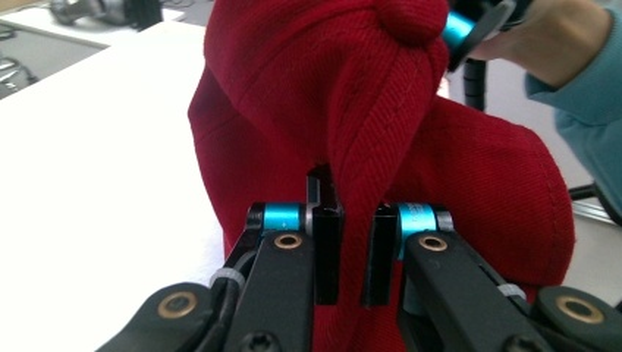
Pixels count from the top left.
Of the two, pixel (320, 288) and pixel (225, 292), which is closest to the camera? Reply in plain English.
Pixel (225, 292) sits closer.
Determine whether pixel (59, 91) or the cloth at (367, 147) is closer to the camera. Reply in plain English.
The nearer one is the cloth at (367, 147).
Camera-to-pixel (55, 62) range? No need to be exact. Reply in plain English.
Maybe 170 centimetres.
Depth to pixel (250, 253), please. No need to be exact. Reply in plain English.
Close to 8 centimetres.
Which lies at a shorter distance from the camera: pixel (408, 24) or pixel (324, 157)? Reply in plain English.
The nearer one is pixel (408, 24).
